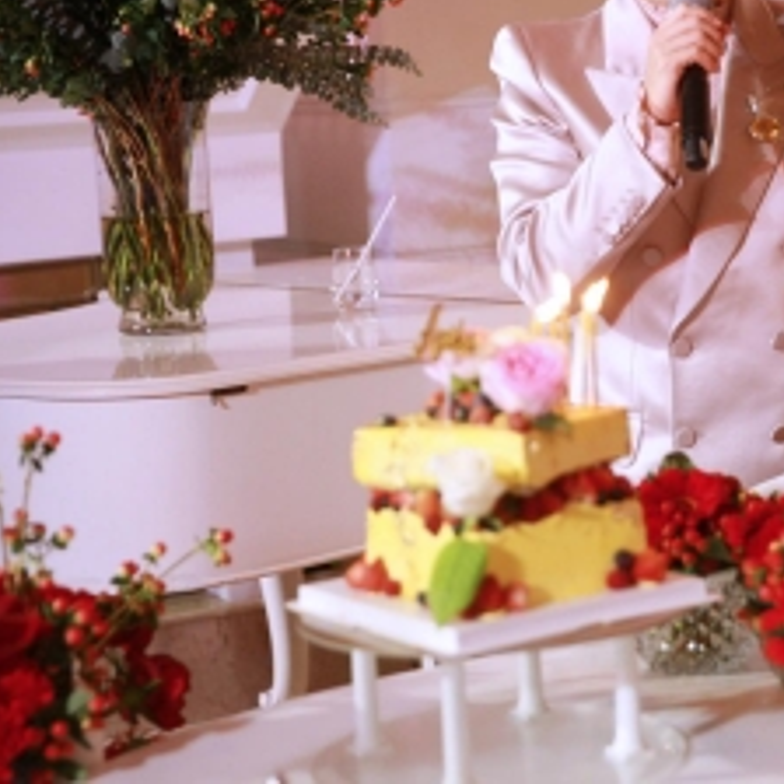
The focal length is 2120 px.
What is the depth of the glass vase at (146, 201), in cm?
323.2
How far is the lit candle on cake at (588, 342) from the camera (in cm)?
166.0
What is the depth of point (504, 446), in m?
1.573
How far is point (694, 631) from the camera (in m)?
1.919
